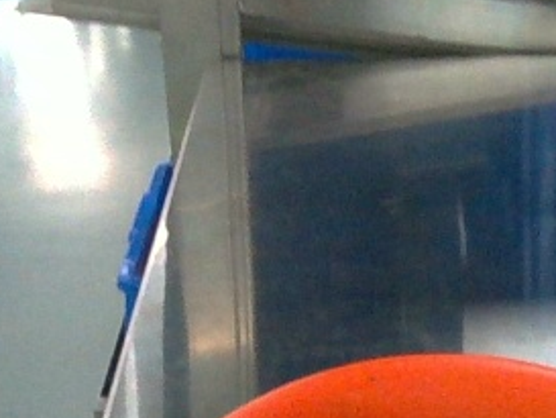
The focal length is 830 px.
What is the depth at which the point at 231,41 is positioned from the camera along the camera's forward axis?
0.696 m

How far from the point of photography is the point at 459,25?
0.704m

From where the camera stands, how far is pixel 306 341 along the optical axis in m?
0.313

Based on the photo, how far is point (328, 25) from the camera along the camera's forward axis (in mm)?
704

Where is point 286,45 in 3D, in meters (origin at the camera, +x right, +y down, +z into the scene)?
(0.007, -0.141, 0.727)

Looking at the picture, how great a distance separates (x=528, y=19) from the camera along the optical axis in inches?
27.61

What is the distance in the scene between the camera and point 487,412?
0.076 m

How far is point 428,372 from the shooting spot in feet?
0.267

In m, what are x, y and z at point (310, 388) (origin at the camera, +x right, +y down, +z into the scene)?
(0.003, 0.018, 0.082)

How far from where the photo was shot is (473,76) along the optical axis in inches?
25.28

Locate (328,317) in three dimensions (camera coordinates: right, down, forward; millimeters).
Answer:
(20, 44, 330)

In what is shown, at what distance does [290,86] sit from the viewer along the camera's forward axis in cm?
61.6
